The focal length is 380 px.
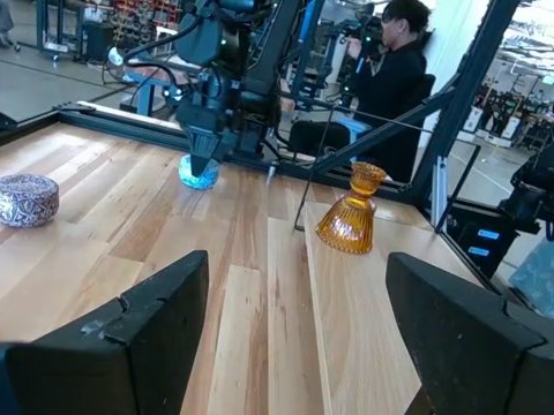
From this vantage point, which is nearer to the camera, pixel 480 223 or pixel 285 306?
pixel 285 306

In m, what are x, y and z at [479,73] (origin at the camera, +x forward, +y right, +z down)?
(0.667, 0.357, -0.237)

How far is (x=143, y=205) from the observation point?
0.49 m

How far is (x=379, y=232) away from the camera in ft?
2.01

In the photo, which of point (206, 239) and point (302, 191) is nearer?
point (206, 239)

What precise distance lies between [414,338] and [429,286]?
1.6 cm

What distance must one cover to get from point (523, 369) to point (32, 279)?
1.210 ft

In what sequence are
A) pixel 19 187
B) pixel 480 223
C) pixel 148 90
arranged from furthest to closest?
pixel 148 90
pixel 480 223
pixel 19 187

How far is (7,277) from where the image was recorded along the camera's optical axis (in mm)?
317

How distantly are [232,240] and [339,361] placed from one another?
0.22 meters

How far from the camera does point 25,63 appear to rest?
12.914 ft

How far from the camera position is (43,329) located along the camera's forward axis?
0.28 metres

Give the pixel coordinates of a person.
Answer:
[390, 58]

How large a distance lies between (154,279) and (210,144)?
1.515 ft

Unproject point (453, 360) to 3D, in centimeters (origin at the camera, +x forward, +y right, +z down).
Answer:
(7.8, 3.6, 3.2)

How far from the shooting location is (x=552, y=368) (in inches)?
2.15

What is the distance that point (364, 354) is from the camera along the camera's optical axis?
1.059ft

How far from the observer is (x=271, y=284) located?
0.41 meters
